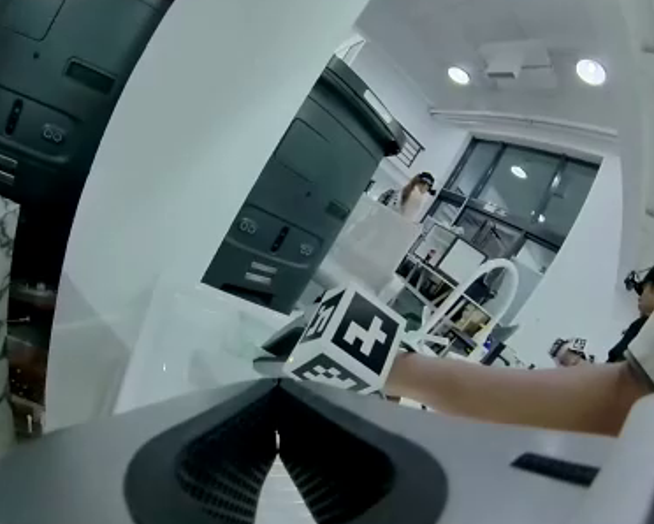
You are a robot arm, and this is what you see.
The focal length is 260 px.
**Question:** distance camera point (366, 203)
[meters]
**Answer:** Depth: 1.667 meters.

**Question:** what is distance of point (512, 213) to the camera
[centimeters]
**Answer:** That's 504.6 centimeters.

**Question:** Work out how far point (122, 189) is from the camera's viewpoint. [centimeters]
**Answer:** Approximately 27.6 centimeters.

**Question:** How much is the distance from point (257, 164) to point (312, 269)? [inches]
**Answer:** Roughly 24.5 inches.

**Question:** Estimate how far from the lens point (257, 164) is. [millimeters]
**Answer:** The camera is 341 millimeters from point (257, 164).

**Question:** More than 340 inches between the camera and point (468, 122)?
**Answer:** no

